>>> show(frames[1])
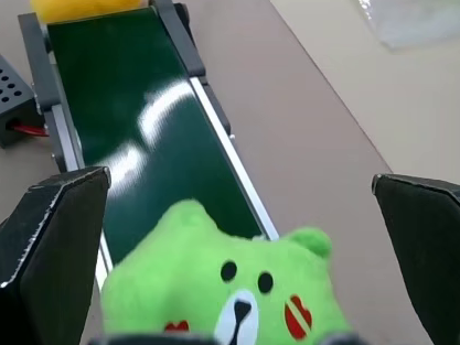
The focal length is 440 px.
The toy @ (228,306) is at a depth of 0.164 metres.
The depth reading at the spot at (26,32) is 0.286 metres.
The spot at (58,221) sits 0.069 metres from the camera.
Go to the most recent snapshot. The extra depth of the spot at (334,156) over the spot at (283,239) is 0.138 metres.
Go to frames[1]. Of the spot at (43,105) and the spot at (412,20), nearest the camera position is the spot at (43,105).
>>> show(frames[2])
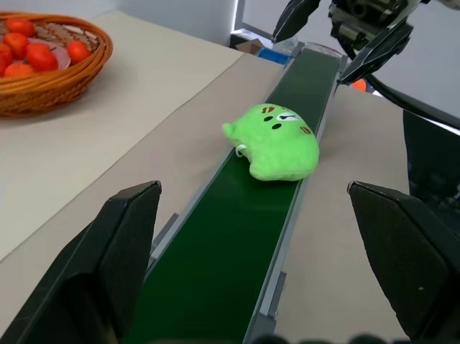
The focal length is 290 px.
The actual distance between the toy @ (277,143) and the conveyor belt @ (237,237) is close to 0.094 metres.
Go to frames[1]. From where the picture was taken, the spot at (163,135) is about 0.256 metres away.
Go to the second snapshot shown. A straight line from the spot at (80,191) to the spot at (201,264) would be 0.210 metres long.
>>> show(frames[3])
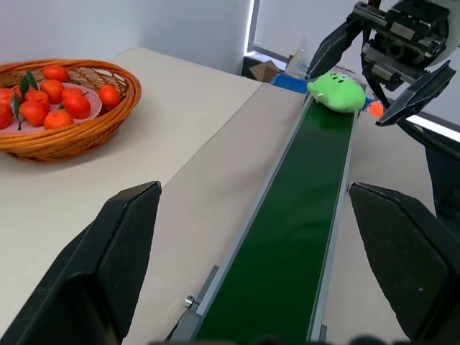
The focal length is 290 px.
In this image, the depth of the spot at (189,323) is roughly 0.201 metres.
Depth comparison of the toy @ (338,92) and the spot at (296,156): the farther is the toy @ (338,92).
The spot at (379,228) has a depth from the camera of 0.082 metres.
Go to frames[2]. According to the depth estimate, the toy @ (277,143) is 0.250 metres from the camera.
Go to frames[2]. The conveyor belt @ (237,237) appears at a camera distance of 0.202 metres.
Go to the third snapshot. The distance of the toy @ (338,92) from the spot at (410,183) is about 0.182 metres.
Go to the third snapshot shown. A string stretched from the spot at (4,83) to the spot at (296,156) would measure 0.482 metres.
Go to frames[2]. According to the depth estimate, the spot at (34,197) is 0.309 metres from the camera.
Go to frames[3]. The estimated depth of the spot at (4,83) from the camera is 0.460 metres.
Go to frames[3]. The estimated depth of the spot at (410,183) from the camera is 0.439 metres.
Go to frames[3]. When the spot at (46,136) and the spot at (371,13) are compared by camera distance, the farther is the spot at (46,136).
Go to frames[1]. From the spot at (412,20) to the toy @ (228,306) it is 0.392 metres.
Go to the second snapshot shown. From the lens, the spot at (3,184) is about 0.315 metres away.
